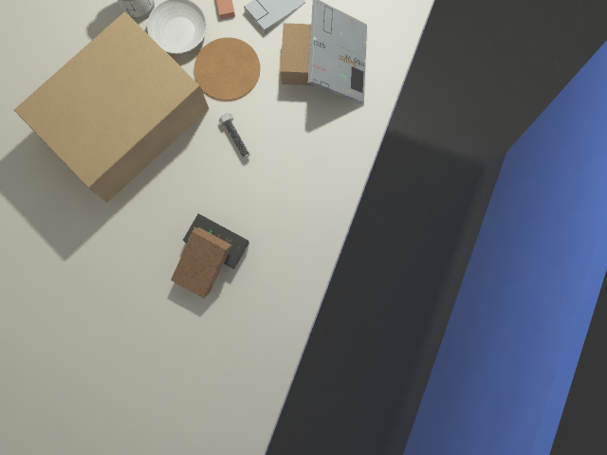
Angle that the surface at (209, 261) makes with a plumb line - 64 deg
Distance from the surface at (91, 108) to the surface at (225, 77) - 20.8 cm
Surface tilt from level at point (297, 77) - 90 deg
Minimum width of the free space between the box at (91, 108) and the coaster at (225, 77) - 1.2 cm
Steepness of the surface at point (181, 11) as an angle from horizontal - 38 deg
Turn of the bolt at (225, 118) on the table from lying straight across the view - 61 deg
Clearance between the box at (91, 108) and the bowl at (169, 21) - 0.7 cm
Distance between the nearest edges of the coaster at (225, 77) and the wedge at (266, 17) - 2.9 cm
